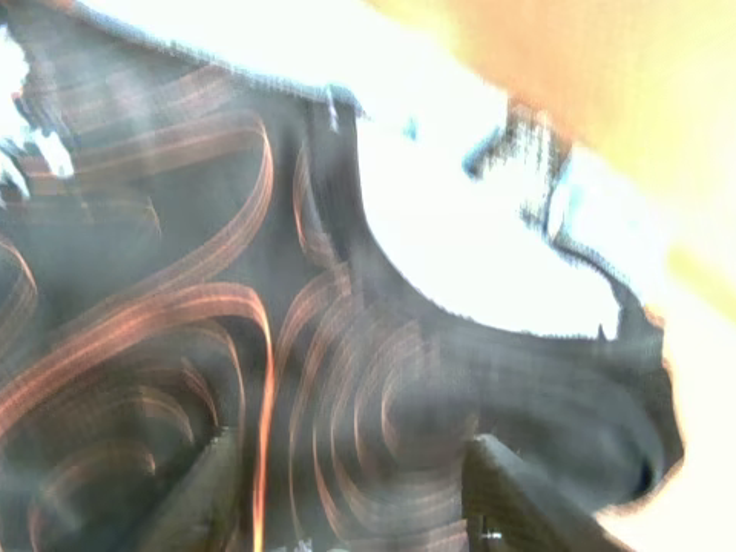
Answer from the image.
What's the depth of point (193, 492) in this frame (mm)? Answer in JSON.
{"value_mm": 72}
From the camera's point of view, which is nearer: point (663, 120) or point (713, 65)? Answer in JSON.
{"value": "point (713, 65)"}
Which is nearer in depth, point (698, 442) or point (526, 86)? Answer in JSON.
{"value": "point (526, 86)"}
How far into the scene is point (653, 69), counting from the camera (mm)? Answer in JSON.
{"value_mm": 206}
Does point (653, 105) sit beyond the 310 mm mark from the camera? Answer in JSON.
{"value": false}
